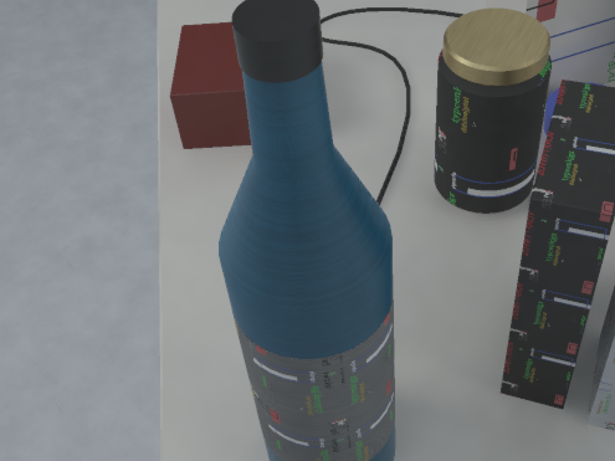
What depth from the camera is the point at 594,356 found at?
1.753 ft

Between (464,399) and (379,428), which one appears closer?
(379,428)

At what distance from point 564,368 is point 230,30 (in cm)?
39.1

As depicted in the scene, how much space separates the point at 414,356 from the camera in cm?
54.6

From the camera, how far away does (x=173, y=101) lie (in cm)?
65.8

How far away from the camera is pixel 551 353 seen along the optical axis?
47.5 centimetres

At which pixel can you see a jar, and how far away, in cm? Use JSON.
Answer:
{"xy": [490, 108], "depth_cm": 54.2}

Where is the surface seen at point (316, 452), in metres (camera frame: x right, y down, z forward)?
(0.004, 0.114, 0.437)

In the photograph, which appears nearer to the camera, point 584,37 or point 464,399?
point 464,399

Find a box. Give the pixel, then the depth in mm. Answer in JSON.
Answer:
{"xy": [565, 239], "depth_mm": 406}

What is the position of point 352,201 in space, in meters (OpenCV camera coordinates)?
(0.018, -0.011, 0.339)

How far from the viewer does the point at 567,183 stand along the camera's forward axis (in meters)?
0.40

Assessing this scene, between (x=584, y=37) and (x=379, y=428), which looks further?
(x=584, y=37)

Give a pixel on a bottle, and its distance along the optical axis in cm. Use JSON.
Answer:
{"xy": [308, 269], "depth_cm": 33.8}

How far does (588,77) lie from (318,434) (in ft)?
1.37

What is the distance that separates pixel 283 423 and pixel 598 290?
0.844 feet

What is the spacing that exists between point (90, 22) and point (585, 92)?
6.067ft

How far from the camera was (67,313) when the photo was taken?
1.50 m

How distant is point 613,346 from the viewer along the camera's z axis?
443mm

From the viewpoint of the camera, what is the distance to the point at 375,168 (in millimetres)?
663
